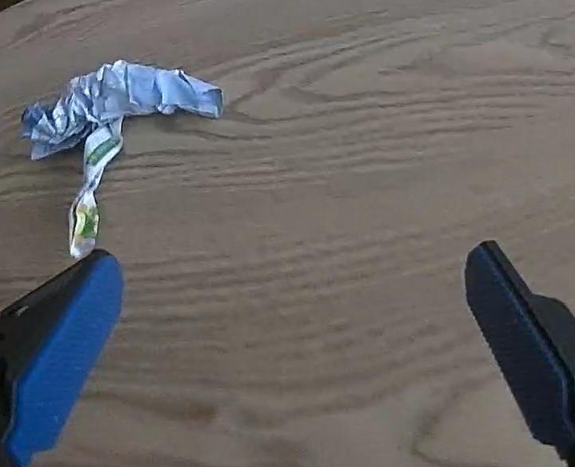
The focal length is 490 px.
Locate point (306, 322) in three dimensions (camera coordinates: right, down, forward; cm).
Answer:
(0.8, 3.8, 20.5)

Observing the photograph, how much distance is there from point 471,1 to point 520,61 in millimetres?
56

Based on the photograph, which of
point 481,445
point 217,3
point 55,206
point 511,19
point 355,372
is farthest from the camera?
point 217,3

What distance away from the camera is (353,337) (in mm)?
198

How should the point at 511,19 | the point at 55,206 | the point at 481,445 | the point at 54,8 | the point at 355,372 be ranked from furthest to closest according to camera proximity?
the point at 54,8 → the point at 55,206 → the point at 511,19 → the point at 355,372 → the point at 481,445

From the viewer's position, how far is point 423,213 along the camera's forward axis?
8.32 inches

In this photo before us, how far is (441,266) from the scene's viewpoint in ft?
0.655

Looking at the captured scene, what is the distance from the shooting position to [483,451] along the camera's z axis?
164 millimetres

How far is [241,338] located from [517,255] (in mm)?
121

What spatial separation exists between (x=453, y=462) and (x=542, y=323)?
0.368 ft

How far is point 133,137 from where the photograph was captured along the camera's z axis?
0.276m

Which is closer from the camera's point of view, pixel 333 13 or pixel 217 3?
pixel 333 13

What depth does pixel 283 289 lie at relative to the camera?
214 millimetres

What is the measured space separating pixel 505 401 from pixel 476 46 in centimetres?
18.4

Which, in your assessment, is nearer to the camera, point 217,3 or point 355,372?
point 355,372

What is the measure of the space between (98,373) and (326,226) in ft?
0.423

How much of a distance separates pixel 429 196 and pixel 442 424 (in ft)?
0.329

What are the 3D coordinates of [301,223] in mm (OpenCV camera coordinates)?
(7, -5, 225)

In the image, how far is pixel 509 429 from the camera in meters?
0.165

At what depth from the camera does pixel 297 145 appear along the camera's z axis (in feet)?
0.801

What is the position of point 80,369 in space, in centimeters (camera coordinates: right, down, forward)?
(-4.0, 2.8, 8.9)

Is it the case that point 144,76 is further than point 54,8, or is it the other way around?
point 54,8

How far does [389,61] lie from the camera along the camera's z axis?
25.2 centimetres
